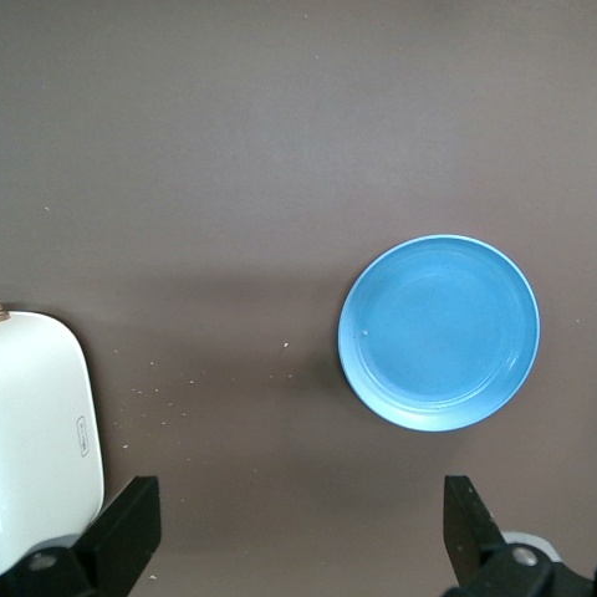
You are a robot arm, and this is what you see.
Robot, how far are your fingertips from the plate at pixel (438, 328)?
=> 13.6 in away.
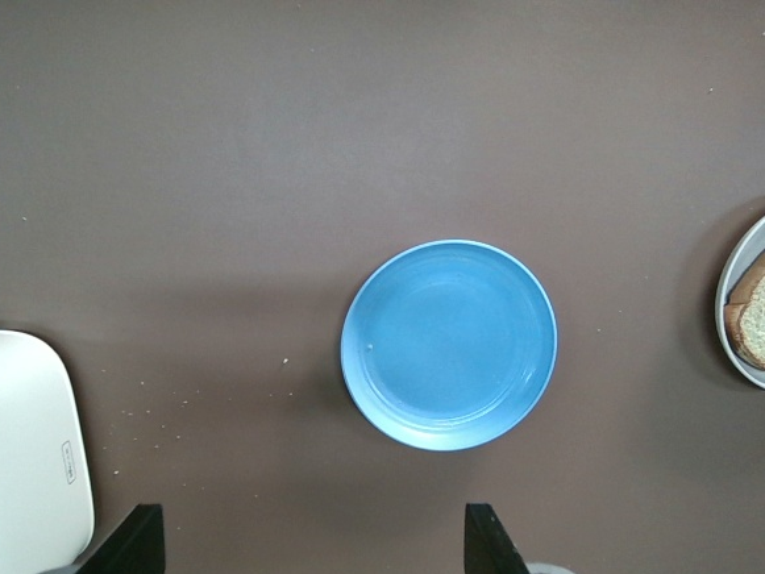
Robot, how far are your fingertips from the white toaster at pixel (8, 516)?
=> 12.3 in away.
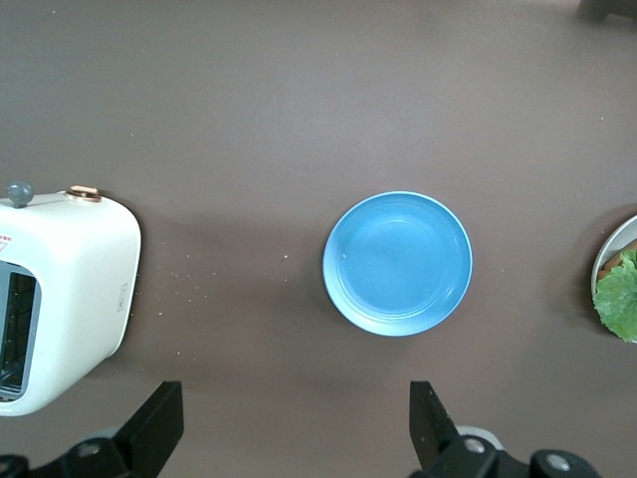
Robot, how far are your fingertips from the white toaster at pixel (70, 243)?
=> 13.0 in away.
